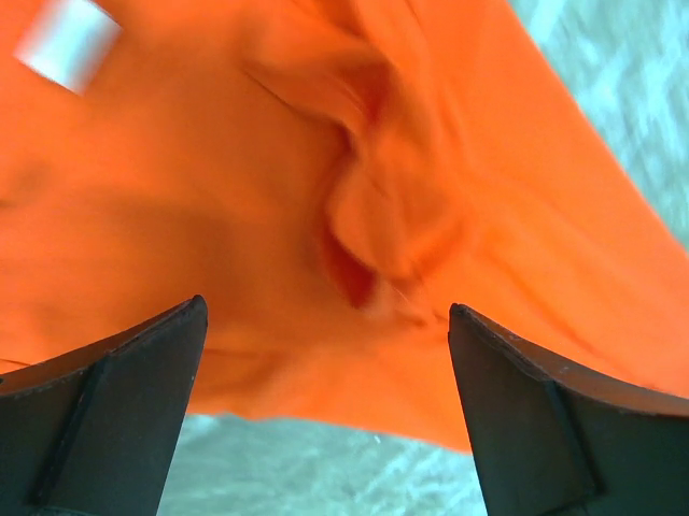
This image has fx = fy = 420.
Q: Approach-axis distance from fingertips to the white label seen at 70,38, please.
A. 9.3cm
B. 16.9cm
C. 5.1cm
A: C.
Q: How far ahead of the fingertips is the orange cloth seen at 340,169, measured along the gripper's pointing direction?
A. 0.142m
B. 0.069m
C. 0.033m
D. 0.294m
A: B.
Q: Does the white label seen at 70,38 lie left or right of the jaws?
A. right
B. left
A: B.
